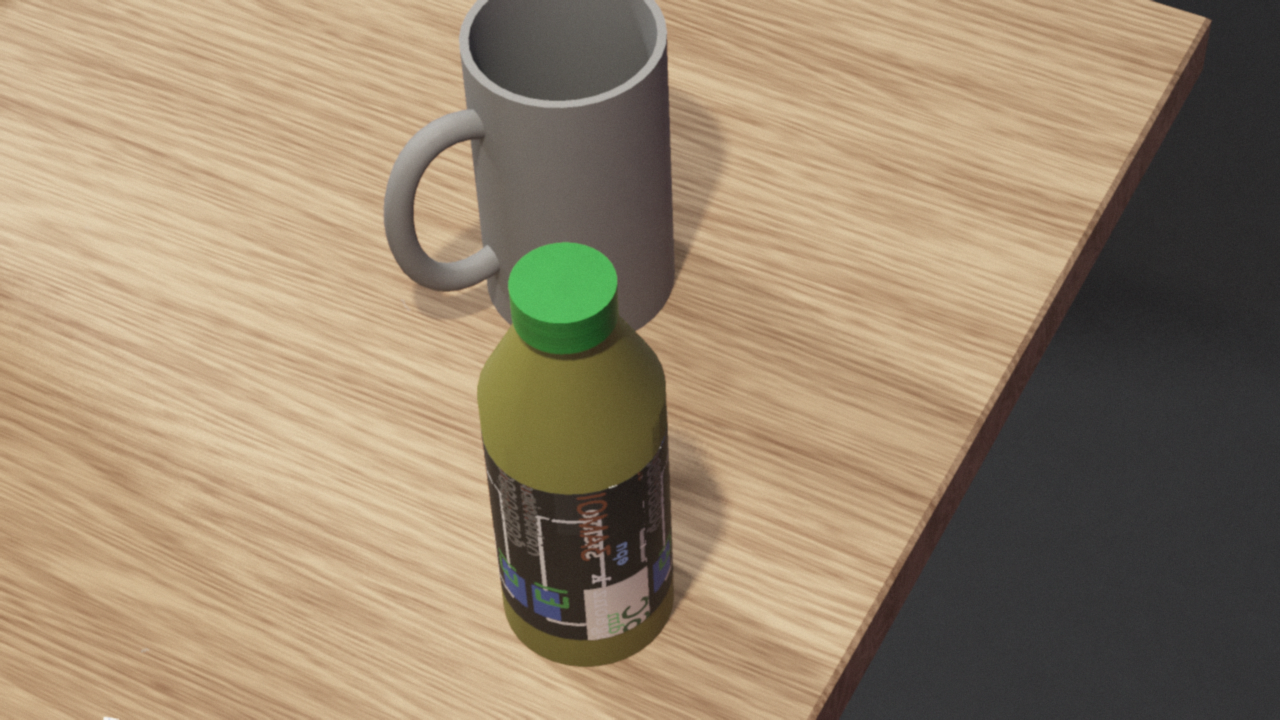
The bottle at (577, 464) less wide than 20mm? Yes or no?
No
Could you estimate how far the mug at (555, 147) is from the camera? Tell me briefly.
The distance from the camera to the mug at (555, 147) is 809mm.
Can you measure the mug at (555, 147) to the bottle at (577, 464)? Tell me briefly.
The bottle at (577, 464) lies at a distance from the mug at (555, 147) of about 133mm.
